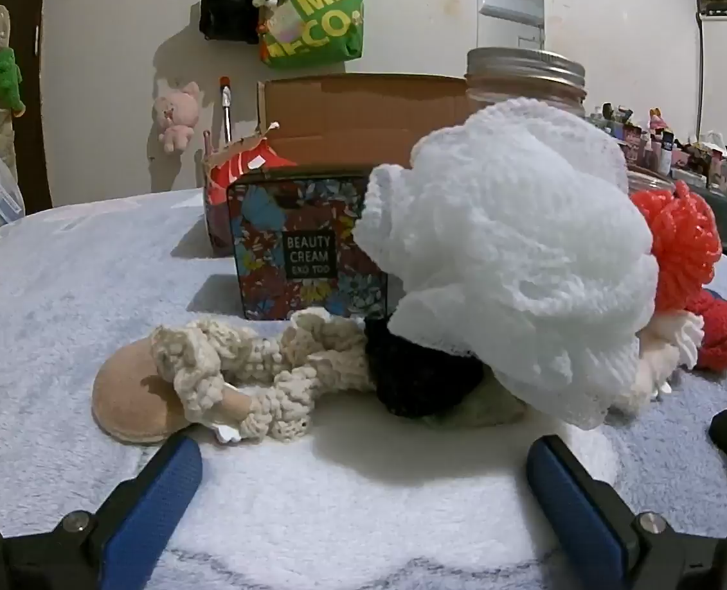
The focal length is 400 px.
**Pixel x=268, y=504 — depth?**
I'd say 9.1 cm.

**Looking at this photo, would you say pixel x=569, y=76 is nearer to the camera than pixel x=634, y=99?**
yes

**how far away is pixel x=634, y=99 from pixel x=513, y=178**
approx 194.7 cm

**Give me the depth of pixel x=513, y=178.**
The depth is 8.0 cm.

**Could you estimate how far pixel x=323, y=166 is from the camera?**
Somewhere near 18.4 cm.

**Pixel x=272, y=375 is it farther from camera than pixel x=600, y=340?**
yes

